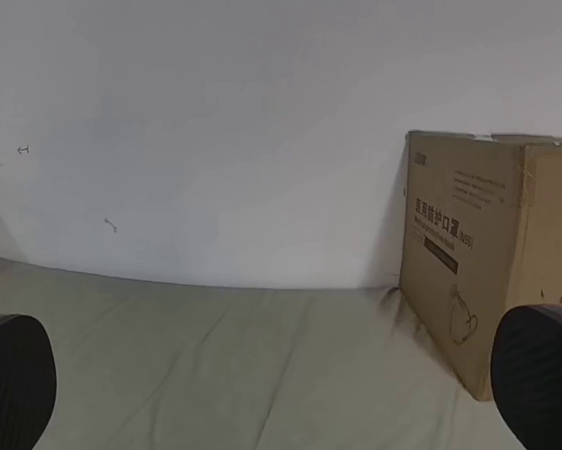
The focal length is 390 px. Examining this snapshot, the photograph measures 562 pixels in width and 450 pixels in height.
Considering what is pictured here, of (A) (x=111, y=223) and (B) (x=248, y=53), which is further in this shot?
(A) (x=111, y=223)

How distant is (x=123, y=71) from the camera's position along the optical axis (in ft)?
3.50

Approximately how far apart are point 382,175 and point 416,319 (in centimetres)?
43.7

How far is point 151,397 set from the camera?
0.69 metres

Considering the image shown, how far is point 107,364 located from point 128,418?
18.1 centimetres

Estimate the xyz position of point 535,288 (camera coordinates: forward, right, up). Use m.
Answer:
(0.608, 0.440, -0.137)

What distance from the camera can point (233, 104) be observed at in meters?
1.10

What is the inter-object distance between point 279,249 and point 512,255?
2.401ft

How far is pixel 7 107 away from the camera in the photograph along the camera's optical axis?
1.08m

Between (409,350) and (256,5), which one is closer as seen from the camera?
(409,350)

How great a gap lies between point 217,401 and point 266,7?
1020 millimetres

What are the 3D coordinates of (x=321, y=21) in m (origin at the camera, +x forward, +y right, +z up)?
(1.038, 0.123, 0.588)

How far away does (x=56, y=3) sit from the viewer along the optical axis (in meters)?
1.00

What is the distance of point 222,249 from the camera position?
121.4cm

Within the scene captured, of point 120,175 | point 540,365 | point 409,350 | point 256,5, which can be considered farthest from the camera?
point 120,175

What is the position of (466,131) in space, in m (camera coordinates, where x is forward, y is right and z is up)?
(1.133, 0.588, 0.270)

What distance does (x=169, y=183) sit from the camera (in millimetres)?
1158

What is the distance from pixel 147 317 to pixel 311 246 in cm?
52.3

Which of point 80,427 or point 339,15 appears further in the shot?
point 339,15

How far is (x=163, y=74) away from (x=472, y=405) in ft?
3.74

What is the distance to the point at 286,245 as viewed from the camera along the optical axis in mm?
1214

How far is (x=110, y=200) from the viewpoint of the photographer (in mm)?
1170

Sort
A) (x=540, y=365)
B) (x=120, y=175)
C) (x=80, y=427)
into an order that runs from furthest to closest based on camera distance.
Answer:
(x=120, y=175), (x=80, y=427), (x=540, y=365)
